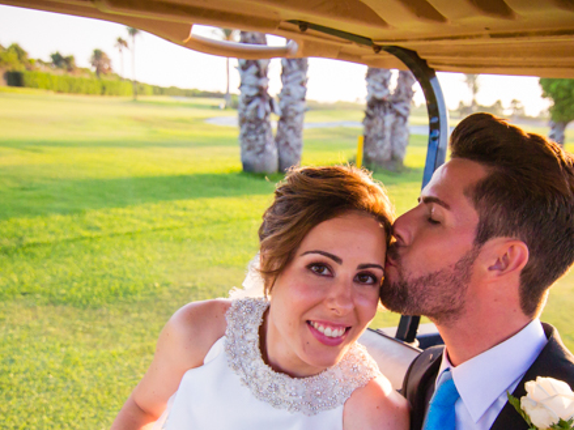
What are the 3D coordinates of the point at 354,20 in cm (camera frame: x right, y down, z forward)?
(27, -70, 203)

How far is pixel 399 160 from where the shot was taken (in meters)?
16.6

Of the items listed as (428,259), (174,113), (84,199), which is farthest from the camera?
(174,113)

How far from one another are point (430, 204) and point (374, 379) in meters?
0.70

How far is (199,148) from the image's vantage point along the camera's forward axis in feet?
69.9

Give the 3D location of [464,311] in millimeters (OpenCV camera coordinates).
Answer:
(600, 327, 1690)

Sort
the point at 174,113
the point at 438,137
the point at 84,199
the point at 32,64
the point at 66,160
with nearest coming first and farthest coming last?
1. the point at 438,137
2. the point at 84,199
3. the point at 66,160
4. the point at 174,113
5. the point at 32,64

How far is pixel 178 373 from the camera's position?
221cm

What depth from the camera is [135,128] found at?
27280 millimetres

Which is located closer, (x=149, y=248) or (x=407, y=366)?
(x=407, y=366)

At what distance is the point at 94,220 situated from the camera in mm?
10162

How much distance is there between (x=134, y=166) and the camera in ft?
54.9

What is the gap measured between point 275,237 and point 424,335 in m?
1.42

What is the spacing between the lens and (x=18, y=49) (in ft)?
144

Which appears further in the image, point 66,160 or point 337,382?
point 66,160

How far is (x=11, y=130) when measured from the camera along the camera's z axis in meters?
22.9

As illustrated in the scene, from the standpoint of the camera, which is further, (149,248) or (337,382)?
(149,248)

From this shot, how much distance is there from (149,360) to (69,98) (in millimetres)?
39810

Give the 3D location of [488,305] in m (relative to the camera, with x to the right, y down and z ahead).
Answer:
(0.67, 0.30, 1.67)

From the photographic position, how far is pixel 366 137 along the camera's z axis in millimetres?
15799

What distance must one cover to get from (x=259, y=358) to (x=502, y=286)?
96 centimetres

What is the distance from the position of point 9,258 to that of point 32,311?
7.10ft

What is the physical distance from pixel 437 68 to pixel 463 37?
0.67 metres
